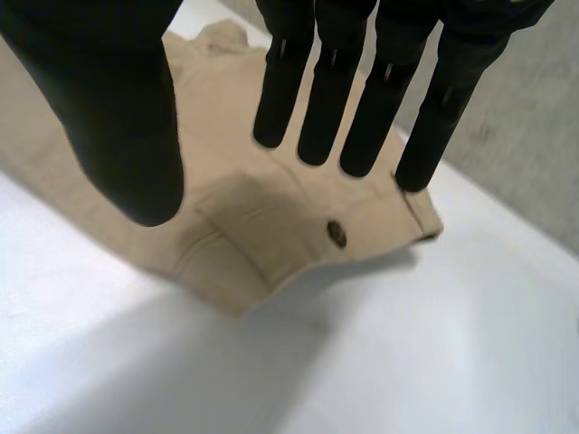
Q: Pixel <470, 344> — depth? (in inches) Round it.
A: 10 inches
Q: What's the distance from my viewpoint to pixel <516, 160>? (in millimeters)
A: 535 millimeters
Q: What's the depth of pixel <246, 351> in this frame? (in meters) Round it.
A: 0.18 meters
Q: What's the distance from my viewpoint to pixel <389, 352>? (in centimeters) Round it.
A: 21 centimeters
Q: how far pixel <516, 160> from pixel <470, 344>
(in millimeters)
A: 395 millimeters
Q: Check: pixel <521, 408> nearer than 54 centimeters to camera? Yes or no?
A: Yes
